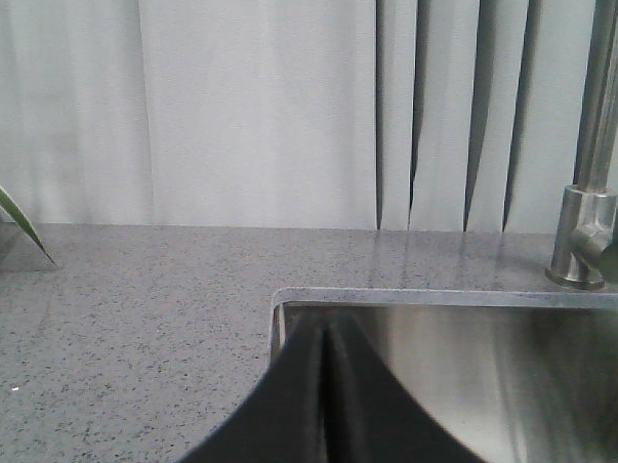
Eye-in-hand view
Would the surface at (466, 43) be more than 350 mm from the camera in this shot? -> yes
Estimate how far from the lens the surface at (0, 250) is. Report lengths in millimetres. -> 513 mm
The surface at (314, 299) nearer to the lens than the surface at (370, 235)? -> yes
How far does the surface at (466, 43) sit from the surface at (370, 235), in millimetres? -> 236 mm
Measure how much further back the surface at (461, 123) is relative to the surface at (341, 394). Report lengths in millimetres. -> 502 mm
